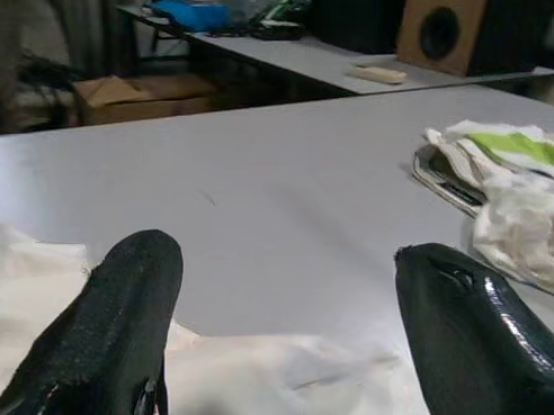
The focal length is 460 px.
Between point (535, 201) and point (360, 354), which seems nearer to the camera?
point (360, 354)

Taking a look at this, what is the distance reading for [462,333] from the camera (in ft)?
0.242

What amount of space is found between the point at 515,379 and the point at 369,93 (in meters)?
0.842

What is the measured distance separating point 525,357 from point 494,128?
0.616 meters

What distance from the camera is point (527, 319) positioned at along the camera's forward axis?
6.9 cm

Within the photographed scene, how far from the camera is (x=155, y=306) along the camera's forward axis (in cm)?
8.0

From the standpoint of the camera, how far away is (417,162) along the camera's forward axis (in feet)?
1.769

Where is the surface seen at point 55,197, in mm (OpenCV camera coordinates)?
(-200, -9, 405)

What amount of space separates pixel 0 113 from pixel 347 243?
1.070 meters

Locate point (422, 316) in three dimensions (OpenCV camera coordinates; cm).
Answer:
(2.8, 2.1, 9.0)

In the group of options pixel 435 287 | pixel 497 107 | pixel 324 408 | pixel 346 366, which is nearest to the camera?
pixel 435 287

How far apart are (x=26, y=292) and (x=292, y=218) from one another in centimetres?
25.1

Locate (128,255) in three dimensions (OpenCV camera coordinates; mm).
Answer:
(-28, 9, 85)

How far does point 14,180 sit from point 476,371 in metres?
0.460

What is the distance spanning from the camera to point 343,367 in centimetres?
23.1

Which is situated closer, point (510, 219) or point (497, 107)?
point (510, 219)

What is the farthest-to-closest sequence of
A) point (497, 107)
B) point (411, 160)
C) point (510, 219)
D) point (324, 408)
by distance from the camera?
point (497, 107), point (411, 160), point (510, 219), point (324, 408)

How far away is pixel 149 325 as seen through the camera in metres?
0.075

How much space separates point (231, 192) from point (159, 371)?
358 millimetres

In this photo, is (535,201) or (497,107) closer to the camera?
(535,201)

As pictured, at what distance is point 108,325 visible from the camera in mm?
63

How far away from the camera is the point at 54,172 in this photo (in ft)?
1.481

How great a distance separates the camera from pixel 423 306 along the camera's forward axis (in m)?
0.089
